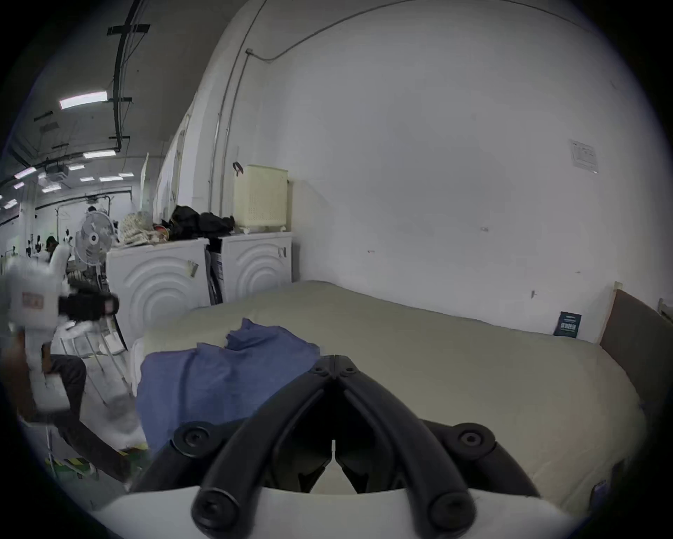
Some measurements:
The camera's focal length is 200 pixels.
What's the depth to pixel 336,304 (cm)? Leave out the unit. 103.9
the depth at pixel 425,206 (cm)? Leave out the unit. 97.6
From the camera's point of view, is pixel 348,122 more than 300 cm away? no
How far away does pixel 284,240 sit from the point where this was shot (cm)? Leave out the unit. 139.0
